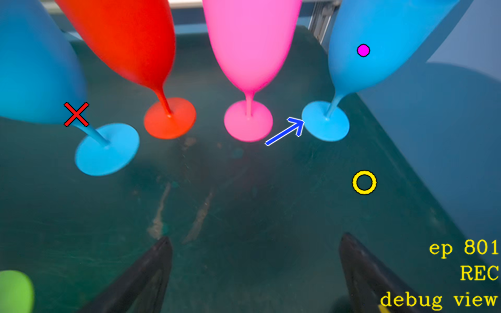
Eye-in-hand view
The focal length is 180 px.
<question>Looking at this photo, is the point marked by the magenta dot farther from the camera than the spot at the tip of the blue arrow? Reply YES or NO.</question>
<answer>NO.</answer>
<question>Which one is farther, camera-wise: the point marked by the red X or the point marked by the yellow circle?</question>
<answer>The point marked by the yellow circle.</answer>
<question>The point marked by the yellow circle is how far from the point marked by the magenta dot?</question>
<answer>6.0 inches.</answer>
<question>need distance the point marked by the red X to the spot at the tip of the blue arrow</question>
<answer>10.6 inches.</answer>
